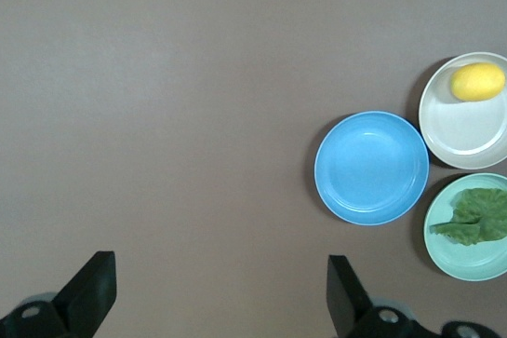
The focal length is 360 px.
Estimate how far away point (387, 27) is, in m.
0.606
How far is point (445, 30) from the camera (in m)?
0.608
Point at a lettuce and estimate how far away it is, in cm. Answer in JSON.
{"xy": [480, 216], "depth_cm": 61.2}
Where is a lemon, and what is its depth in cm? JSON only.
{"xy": [478, 81], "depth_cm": 55.5}
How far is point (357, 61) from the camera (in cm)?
61.1
